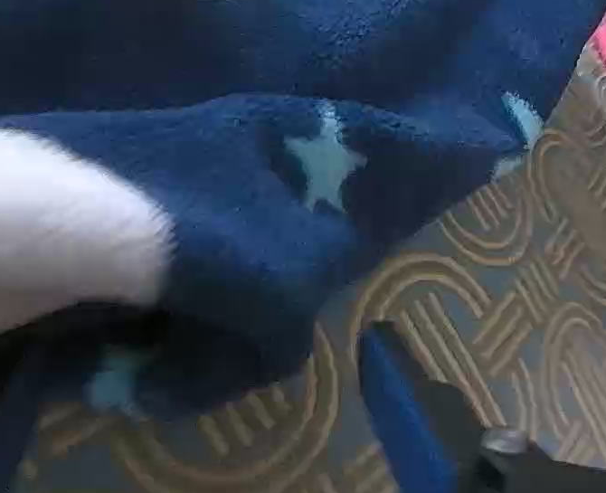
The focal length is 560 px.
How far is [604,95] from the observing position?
32.2 cm

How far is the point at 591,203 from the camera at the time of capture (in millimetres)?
266

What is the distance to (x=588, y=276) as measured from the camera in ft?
0.796

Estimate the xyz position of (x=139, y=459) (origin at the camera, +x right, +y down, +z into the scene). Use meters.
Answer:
(-0.038, 0.053, 0.127)

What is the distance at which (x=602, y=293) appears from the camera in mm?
244

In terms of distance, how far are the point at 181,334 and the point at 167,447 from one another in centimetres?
4.9

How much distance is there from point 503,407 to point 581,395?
0.167ft

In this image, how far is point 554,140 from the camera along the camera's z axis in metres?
0.269

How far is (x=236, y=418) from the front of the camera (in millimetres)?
144

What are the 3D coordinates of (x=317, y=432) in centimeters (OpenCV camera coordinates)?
(0.6, 5.3, 15.3)

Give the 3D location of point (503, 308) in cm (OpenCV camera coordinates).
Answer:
(7.8, 2.4, 20.6)

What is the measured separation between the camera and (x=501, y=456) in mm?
82

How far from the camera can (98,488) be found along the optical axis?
0.391ft

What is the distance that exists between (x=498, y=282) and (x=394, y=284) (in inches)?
2.03

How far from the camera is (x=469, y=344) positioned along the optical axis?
19.1 centimetres
